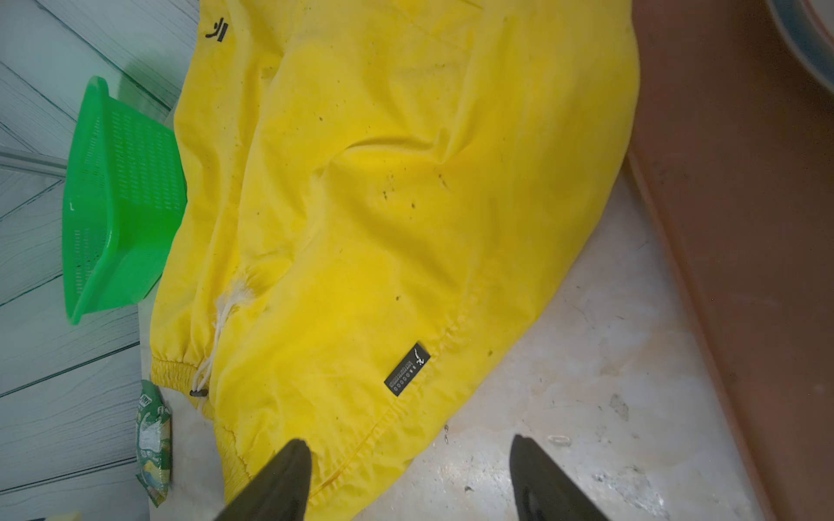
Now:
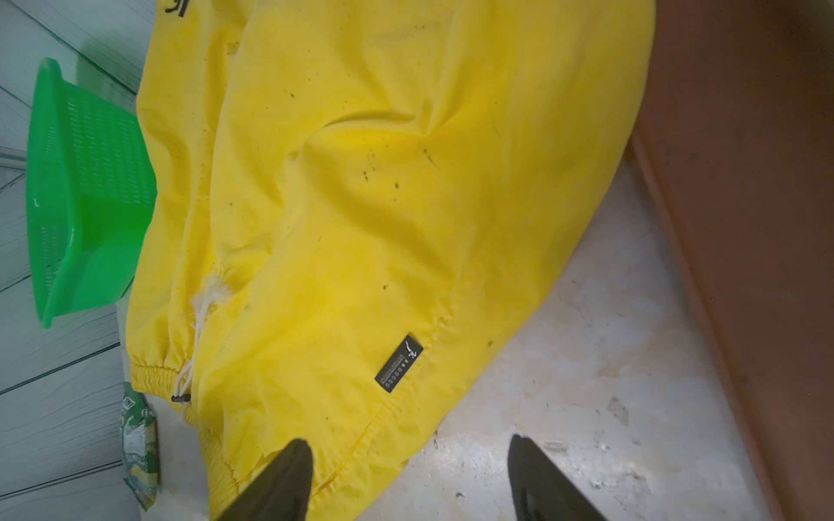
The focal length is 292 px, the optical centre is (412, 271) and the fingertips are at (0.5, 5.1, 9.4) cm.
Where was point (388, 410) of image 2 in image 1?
[395, 413]
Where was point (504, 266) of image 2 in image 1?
[506, 283]
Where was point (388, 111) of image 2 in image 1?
[408, 137]
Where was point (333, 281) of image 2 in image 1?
[350, 290]
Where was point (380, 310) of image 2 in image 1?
[392, 319]
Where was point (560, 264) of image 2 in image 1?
[557, 281]
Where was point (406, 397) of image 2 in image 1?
[412, 401]
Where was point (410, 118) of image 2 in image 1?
[428, 146]
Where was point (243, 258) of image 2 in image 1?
[267, 264]
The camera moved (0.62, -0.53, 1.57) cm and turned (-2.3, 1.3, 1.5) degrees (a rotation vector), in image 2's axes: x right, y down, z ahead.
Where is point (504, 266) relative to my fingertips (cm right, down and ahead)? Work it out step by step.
In image 1: (506, 283)
Lens distortion: small
Without the rotation = (506, 283) rotated by (2.3, -1.3, -1.5) degrees = (499, 269)
Parallax in x = 499 - 504 = -5 px, too small to triangulate
Depth by eye ~ 14.2 cm
Right of the camera = (x - centre x) * depth / focal length = (504 - 412) * 14.2 / 292 = 4.5 cm
Down from the camera = (y - centre y) * depth / focal length = (266 - 271) * 14.2 / 292 = -0.2 cm
From the fingertips = (right, down, depth) - fingertips = (4.5, -0.2, 14.2) - (0.5, 5.1, 9.4) = (4.0, -5.3, 4.8) cm
If I closed now, would that point be between the fingertips? no
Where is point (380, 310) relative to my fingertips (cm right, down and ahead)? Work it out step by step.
In image 1: (392, 319)
Lens distortion: small
Without the rotation = (392, 319) rotated by (2.3, -1.3, -1.5) degrees = (387, 308)
Parallax in x = 387 - 380 = 7 px, too small to triangulate
Depth by eye ~ 18.5 cm
Right of the camera ~ -2.0 cm
Down from the camera ~ 2.3 cm
From the fingertips = (right, down, depth) - fingertips = (-2.0, 2.3, 18.5) - (0.5, 5.1, 9.4) = (-2.5, -2.8, 9.1) cm
If I closed now, would that point be between the fingertips? no
